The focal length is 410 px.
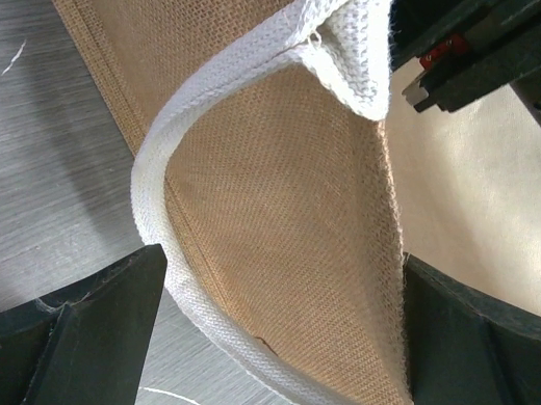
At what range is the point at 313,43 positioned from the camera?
0.082 m

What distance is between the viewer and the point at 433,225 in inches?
11.30

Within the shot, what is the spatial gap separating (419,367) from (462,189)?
6.43 inches

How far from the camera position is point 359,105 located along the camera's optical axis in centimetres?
8.4

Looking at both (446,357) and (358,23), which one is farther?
(446,357)

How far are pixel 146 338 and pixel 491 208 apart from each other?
0.212m

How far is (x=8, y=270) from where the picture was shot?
26.0 cm

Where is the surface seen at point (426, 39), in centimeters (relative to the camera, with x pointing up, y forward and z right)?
(4.6, 11.4, 4.4)

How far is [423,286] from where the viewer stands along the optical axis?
113 millimetres

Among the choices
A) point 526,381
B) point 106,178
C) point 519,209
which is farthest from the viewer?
point 106,178

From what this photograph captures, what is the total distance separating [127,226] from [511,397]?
0.901 ft

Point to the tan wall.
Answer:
(282,197)

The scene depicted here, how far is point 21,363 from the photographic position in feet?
0.223

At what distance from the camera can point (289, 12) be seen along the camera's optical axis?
8.4 cm

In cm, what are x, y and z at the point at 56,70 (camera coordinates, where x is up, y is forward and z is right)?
(8.4, 26.2, -13.6)

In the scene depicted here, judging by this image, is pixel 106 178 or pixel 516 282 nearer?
pixel 516 282

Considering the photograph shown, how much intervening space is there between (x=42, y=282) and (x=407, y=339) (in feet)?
0.801

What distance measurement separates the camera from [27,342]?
2.75 inches
